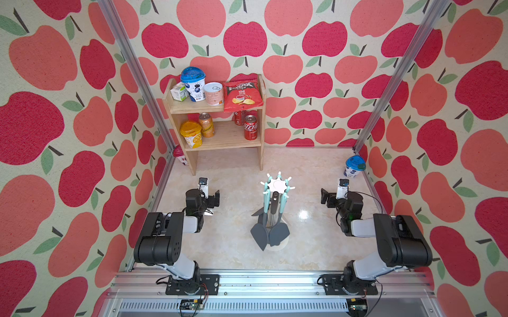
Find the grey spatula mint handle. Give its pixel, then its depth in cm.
(281, 232), 77.4 cm
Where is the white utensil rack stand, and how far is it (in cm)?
(276, 194), 54.6 cm
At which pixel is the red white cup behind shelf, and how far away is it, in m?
(178, 152), 1.070 m
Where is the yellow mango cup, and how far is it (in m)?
(193, 138), 0.880 m
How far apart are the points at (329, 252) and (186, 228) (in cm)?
60.8
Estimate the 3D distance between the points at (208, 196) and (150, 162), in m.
0.410
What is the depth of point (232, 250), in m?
0.844
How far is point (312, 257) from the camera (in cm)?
82.6
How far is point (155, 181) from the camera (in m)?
1.086
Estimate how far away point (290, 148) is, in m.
1.259
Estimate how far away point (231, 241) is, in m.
0.867
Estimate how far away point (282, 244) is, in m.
0.847
